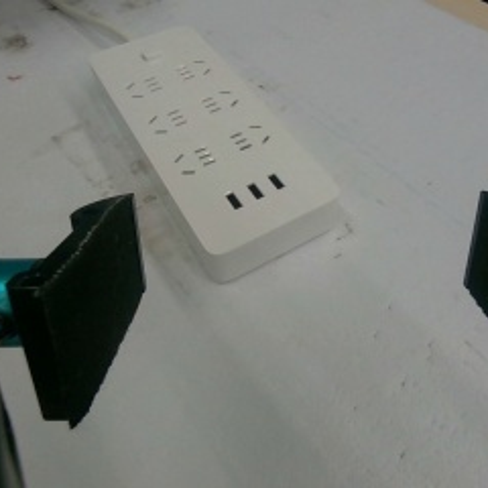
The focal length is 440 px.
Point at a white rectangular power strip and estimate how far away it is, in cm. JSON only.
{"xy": [253, 194], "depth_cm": 24.9}
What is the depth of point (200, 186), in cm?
25.4
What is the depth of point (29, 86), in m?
0.358
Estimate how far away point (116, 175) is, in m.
0.299
